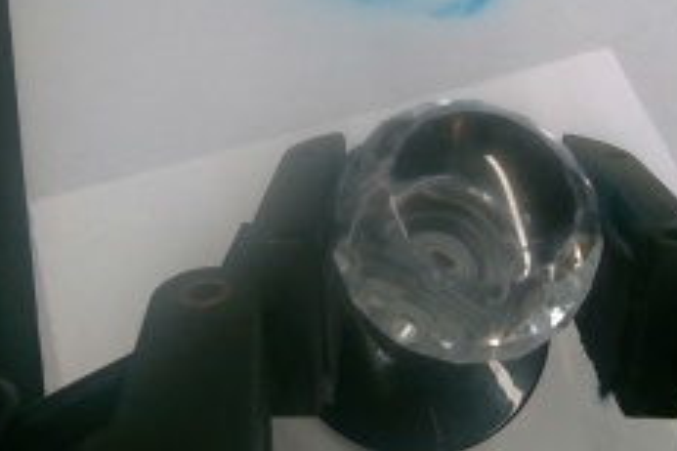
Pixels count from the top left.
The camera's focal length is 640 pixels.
What's the actual width across the faceted crystal knob in mm?
about 35 mm

